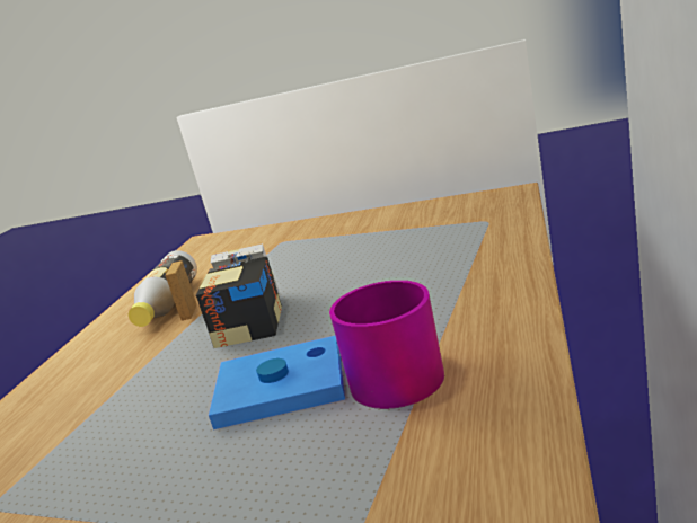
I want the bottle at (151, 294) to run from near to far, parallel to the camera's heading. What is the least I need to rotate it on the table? 9°
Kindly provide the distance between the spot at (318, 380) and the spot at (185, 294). 324 millimeters
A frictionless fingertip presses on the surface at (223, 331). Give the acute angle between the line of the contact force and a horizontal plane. 0°
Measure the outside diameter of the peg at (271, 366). 30 millimeters
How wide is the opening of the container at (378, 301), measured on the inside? 82 millimeters
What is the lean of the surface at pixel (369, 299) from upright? 0°
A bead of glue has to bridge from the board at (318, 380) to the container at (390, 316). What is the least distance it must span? 6 millimeters
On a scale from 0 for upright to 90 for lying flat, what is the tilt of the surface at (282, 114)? 0°
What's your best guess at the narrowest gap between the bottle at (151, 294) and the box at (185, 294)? 9 millimeters
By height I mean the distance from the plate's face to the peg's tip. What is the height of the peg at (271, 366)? 10 millimeters
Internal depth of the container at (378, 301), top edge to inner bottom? 80 millimeters
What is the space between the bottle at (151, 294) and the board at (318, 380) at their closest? 195 millimeters
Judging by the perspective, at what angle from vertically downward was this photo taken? 70°
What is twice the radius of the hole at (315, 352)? 20 millimeters
